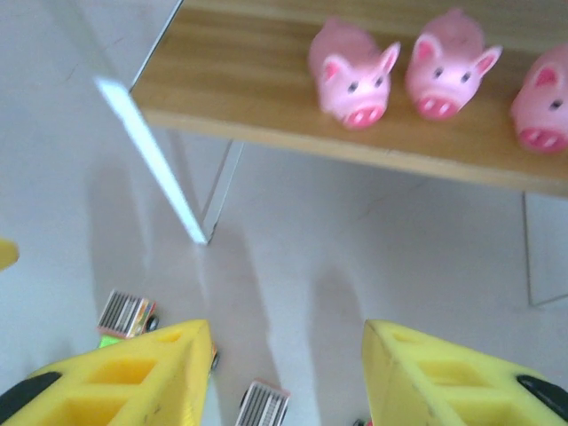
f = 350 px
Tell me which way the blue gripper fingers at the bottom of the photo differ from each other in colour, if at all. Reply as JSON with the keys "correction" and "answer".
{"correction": "The gripper fingers are yellow, not blue.", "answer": "They don't differ; both are yellow with a black part."}
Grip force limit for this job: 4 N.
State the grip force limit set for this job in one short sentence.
The grip force limit is 4 N.
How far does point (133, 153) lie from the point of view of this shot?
Its depth is about 354 millimeters.
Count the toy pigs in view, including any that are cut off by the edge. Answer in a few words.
Three toy pigs
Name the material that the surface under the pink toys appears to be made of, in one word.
Wood
